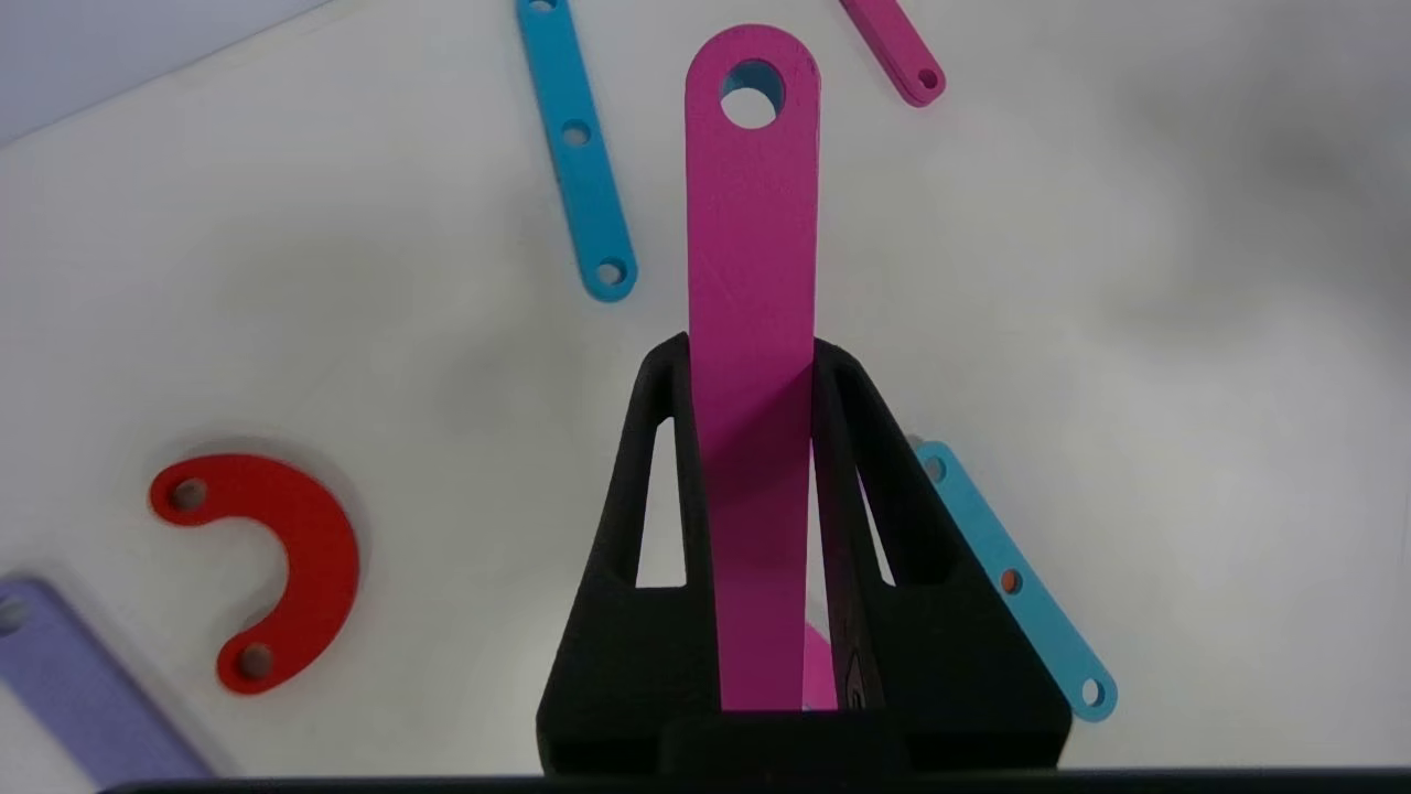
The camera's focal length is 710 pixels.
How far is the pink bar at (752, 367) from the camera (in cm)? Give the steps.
Physical span ~ 1.9 cm
Opposite edges: (690, 369), (811, 366)
Span in pixels = sqrt((811 - 690)**2 + (369 - 366)**2) = 121 px
Depth = focal length * physical span / span in pixels = 710 * 1.9 / 121 = 11.1 cm
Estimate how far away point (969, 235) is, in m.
0.288
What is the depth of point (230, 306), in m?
0.216
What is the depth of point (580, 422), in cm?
23.6
